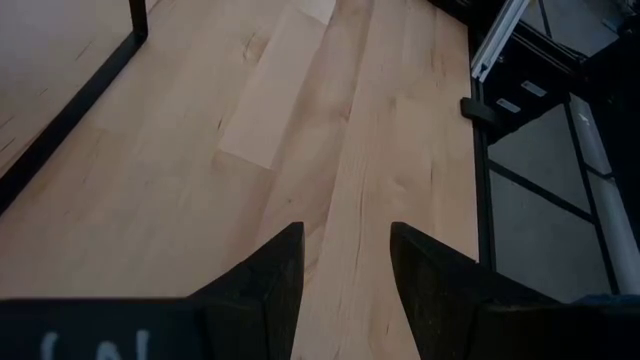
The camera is 211mm above the work surface.
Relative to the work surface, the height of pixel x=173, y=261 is 0mm.
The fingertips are 117mm off the work surface.
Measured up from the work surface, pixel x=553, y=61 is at 21mm.
